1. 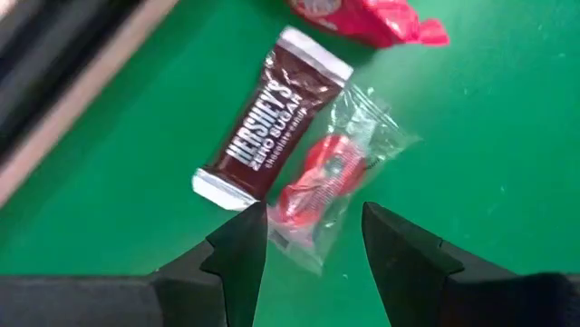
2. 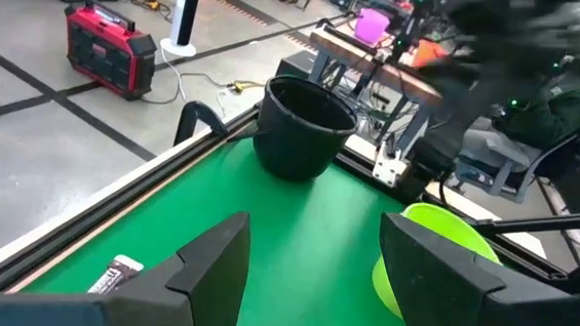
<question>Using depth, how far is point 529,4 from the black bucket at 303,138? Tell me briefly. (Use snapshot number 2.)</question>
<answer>Straight line: 12.5 in.</answer>
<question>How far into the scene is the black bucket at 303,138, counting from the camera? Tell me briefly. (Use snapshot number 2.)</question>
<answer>20.9 in, roughly.</answer>
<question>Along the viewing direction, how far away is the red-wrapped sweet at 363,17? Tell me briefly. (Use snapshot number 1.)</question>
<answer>Close to 4.1 in.</answer>
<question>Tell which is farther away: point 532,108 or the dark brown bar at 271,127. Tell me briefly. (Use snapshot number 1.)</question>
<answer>That would be point 532,108.</answer>
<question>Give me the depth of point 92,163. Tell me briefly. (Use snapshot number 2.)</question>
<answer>About 62.3 in from the camera.</answer>
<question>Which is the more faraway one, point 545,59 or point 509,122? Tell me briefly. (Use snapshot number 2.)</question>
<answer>I think point 509,122.</answer>
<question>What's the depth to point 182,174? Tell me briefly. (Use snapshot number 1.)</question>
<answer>4.8 in or so.</answer>
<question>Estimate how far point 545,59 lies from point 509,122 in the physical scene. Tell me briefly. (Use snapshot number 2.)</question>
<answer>It's about 61.9 in.</answer>
